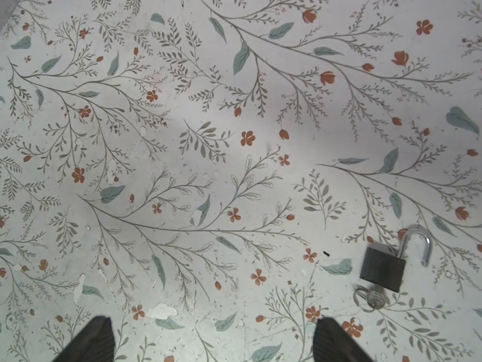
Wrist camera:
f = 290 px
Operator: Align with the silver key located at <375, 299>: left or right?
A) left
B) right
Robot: B)
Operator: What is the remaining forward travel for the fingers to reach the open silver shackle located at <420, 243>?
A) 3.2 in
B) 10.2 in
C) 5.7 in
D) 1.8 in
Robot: C)
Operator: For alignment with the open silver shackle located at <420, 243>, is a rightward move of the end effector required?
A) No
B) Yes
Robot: B)
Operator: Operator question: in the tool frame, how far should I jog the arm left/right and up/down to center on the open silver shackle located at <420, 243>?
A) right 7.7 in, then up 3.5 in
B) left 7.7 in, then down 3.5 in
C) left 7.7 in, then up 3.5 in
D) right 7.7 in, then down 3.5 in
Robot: D)
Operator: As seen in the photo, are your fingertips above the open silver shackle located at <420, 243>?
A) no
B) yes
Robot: A)
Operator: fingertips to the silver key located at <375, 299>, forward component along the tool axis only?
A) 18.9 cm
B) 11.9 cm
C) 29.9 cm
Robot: B)
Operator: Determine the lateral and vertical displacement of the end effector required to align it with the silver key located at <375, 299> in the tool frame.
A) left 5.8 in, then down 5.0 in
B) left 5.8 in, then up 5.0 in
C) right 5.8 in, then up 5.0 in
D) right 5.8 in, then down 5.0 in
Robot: D)
